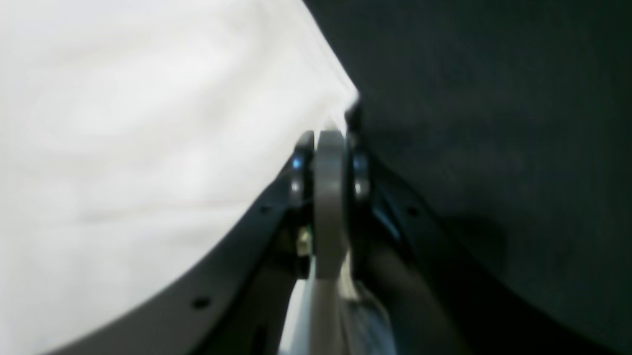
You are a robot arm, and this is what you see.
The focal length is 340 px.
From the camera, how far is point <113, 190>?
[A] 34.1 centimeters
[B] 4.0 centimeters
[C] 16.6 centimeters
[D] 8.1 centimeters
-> [C] 16.6 centimeters
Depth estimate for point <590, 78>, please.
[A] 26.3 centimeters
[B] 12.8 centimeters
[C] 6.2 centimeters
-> [B] 12.8 centimeters
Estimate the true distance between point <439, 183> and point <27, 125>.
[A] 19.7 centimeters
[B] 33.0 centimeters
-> [A] 19.7 centimeters
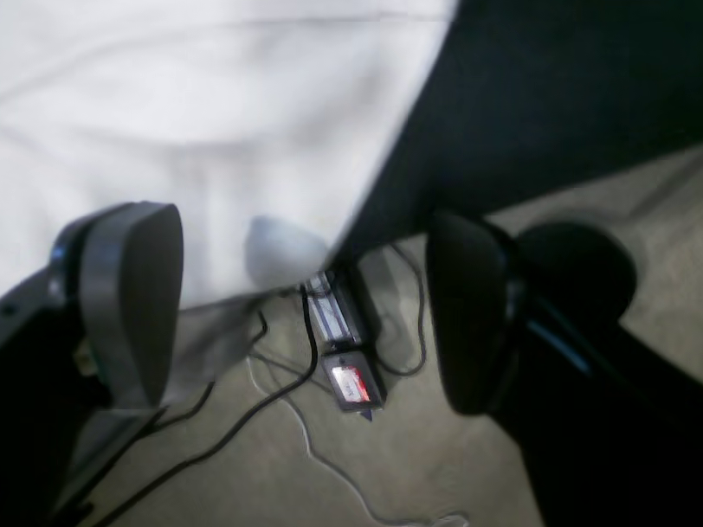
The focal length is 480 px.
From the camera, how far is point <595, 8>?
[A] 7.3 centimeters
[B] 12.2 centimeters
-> [B] 12.2 centimeters
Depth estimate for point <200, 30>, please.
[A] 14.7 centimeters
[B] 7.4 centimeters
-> [A] 14.7 centimeters
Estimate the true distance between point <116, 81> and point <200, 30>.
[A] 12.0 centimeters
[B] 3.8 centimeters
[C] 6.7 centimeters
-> [B] 3.8 centimeters
